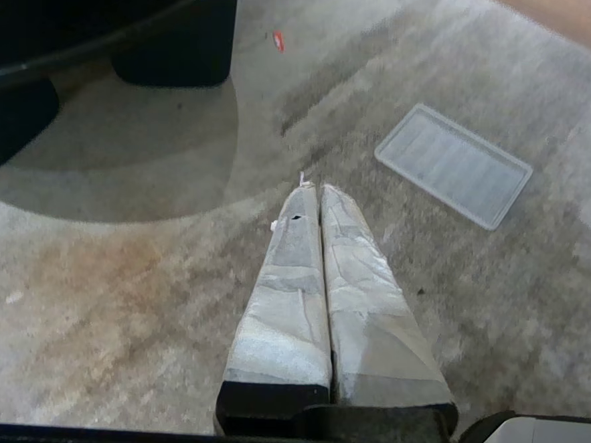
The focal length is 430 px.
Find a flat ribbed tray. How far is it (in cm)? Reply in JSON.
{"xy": [452, 164], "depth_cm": 86.5}
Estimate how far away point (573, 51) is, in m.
1.04
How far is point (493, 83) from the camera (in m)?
0.98
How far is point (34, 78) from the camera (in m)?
0.39
